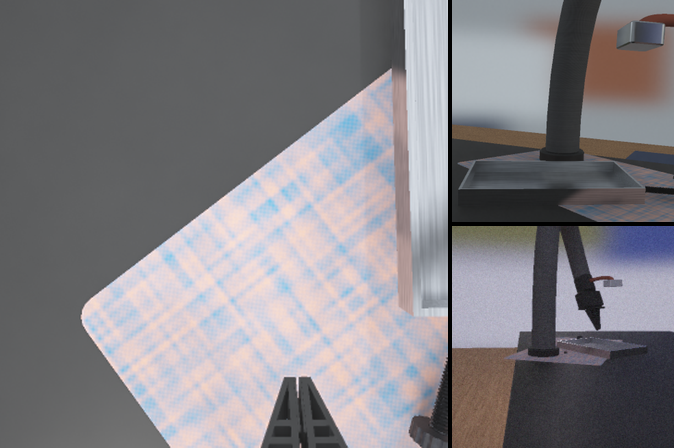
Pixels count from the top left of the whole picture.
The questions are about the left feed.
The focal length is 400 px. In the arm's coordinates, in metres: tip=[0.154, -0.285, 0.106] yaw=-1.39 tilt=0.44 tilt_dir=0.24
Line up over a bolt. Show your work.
Bolt: at (447, 399)
Where the gripper would land: (292, 356)
Gap right in the picture: about 0.067 m
Gap up in the picture: about -0.014 m
Picture right, in the arm's axes = (cos(yaw), sin(yaw)) = (cos(-1.39), sin(-1.39)) = (0.180, -0.984)
Picture up, in the arm's axes = (-sin(yaw), cos(yaw)) = (0.984, 0.180)
Move = gap right * picture right + gap up * picture up = 0.067 * (0.180, -0.984) + (-0.014) * (0.984, 0.180) = (-0.002, -0.068) m
Target = tip + move = (0.154, -0.285) + (-0.002, -0.068) = (0.152, -0.353) m
Distance to move = sqrt((-0.002)^2 + (-0.068)^2) = 0.068 m
Already lined up (within 0.02 m)? 0.068 >= 0.02, so no
